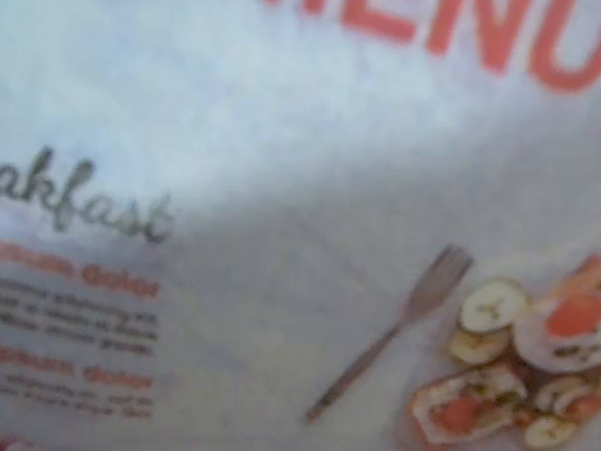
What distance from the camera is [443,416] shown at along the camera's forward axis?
9.5cm

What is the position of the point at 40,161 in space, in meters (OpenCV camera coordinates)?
(-0.032, -0.007, 0.073)

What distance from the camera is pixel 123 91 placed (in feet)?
0.229

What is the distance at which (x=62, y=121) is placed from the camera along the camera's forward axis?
71 millimetres

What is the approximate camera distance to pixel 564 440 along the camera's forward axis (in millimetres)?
93

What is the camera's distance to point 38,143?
7.2cm

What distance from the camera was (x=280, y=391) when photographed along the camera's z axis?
96mm

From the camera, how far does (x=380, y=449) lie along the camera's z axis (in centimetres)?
9.8

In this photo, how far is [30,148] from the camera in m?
0.072

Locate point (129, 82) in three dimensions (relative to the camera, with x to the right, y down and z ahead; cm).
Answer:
(-2.0, -1.5, 7.0)

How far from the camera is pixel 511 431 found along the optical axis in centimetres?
9.4

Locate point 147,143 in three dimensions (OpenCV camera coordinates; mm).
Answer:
(-18, -9, 71)
